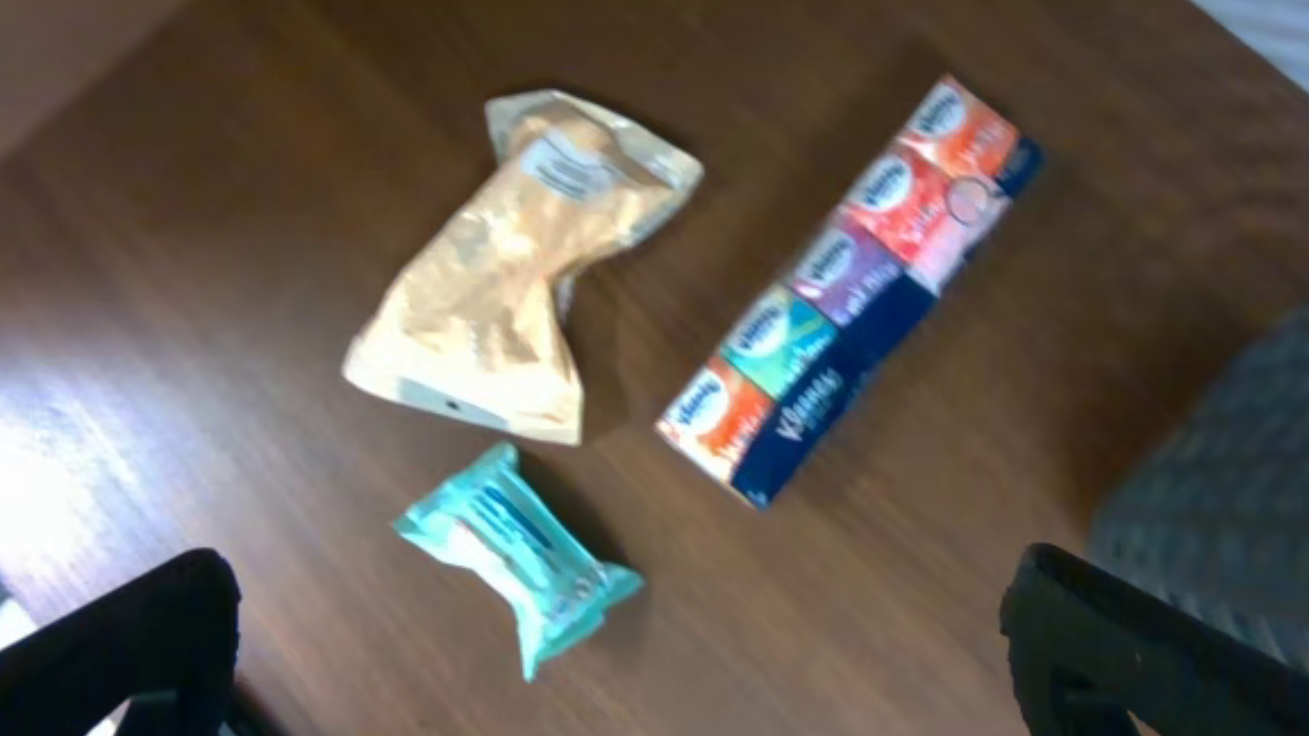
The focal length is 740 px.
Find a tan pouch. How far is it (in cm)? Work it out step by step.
Position in the image: (457, 350)
Edge pixels: (454, 416), (597, 107)
Apparent size = √((597 − 454)² + (416 − 107)²) = 340 px
Physical size ≈ 21.5 cm
Depth = focal length × physical size / apparent size = 740 × 21.5 / 340 = 46.8 cm
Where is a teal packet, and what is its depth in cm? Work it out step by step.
Position in the image: (482, 525)
Edge pixels: (451, 478), (589, 635)
Apparent size = √((589 − 451)² + (635 − 478)²) = 209 px
Physical size ≈ 11.6 cm
Depth = focal length × physical size / apparent size = 740 × 11.6 / 209 = 41.1 cm
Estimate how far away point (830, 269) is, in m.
0.410
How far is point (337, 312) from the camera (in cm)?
46.6
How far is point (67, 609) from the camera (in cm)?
43.5
